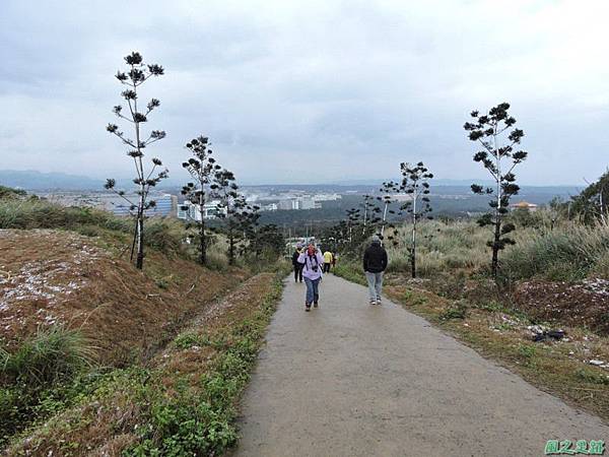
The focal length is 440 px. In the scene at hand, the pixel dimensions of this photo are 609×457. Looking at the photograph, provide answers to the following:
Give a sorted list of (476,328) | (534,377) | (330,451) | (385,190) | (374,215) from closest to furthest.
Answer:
(330,451)
(534,377)
(476,328)
(385,190)
(374,215)

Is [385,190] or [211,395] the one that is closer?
[211,395]

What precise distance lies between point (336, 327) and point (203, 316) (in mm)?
4370

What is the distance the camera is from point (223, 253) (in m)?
29.3

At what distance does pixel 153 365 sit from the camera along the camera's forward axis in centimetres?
660

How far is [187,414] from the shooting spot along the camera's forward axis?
3.82m

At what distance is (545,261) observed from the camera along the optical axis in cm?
1360

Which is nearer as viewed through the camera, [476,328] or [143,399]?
[143,399]

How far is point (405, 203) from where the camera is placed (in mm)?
20234

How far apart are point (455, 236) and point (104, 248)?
22.9 meters

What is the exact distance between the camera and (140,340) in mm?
8641

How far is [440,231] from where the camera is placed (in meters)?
31.3

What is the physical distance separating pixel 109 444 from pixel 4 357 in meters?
3.35

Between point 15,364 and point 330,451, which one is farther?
point 15,364

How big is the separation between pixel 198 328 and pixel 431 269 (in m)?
15.3

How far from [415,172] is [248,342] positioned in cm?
1530

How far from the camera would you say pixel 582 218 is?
64.2ft

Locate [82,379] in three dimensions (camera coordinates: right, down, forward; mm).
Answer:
(-2969, 2018, 5902)

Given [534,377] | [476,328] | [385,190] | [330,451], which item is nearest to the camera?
[330,451]

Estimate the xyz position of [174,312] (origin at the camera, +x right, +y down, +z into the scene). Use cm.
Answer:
(-343, 220, 1161)

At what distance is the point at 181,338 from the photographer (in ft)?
23.6

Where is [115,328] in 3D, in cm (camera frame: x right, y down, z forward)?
(-363, 192, 846)

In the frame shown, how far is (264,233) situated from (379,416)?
35.4 metres
